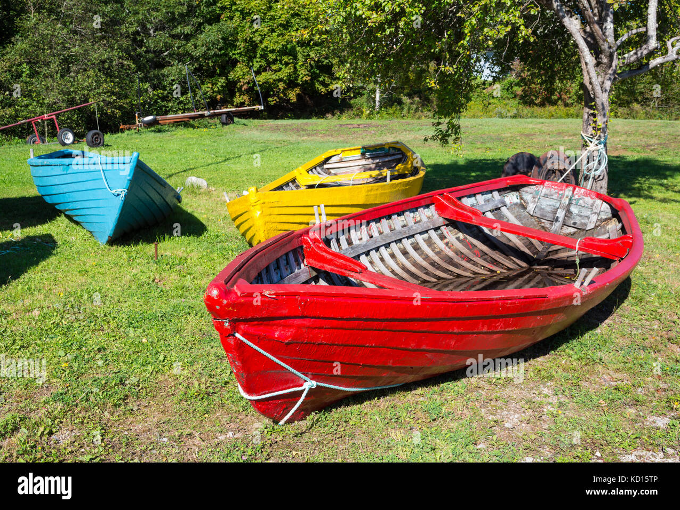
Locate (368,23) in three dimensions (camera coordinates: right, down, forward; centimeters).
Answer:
(50, -408, 882)

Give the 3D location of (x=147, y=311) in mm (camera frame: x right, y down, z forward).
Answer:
(-2414, 713, 6266)

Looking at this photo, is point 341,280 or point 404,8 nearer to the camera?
point 341,280

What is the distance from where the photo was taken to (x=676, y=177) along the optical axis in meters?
14.3

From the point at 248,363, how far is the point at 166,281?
367cm

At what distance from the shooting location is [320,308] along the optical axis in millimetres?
3818

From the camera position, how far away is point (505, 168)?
1150 centimetres

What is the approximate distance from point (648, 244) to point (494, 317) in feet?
19.3

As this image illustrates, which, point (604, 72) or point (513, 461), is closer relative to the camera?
point (513, 461)

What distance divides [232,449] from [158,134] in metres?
23.0

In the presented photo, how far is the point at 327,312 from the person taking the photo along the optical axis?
3.85 meters

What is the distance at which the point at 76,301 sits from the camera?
643 centimetres

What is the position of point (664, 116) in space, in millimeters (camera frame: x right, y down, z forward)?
(19229, -8238, 29781)

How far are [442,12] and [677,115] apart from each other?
27.1 m

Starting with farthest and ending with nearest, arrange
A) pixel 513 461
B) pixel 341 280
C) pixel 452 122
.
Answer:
pixel 452 122 → pixel 341 280 → pixel 513 461

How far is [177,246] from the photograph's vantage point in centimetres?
841

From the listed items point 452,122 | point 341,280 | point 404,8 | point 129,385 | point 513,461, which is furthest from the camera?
point 452,122

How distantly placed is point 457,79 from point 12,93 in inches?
800

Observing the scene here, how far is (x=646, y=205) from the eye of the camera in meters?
11.4

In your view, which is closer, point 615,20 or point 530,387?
point 530,387

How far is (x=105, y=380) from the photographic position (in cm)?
495

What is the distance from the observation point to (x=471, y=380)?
17.0 feet

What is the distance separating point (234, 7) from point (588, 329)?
32.5 m
